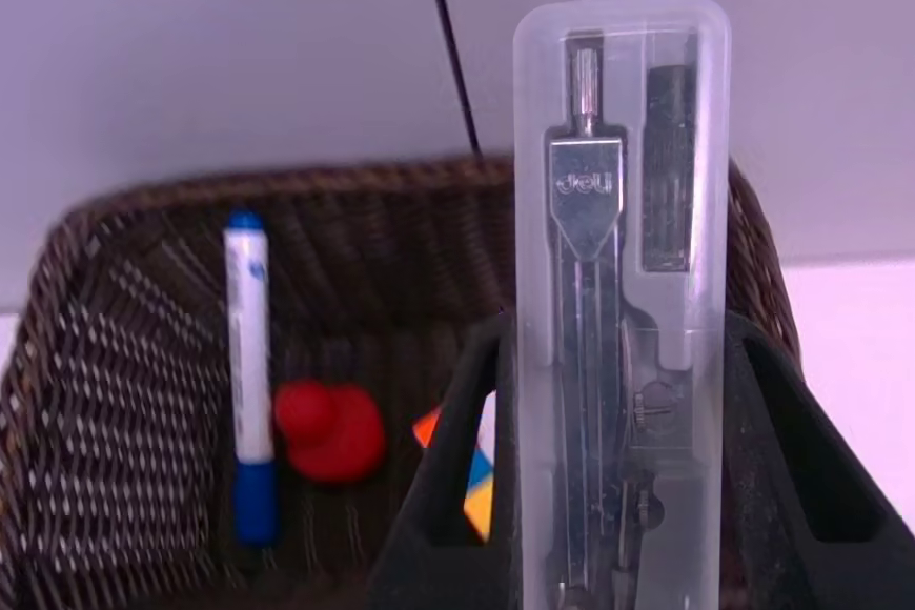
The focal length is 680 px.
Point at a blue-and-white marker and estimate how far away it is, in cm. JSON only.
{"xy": [245, 238], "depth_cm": 28.5}
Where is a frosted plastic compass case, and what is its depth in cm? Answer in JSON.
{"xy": [619, 59], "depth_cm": 10.8}
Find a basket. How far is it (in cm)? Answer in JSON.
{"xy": [119, 595], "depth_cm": 26.8}
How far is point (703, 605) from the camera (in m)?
0.122
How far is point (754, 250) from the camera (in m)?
0.271
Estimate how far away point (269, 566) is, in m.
0.316
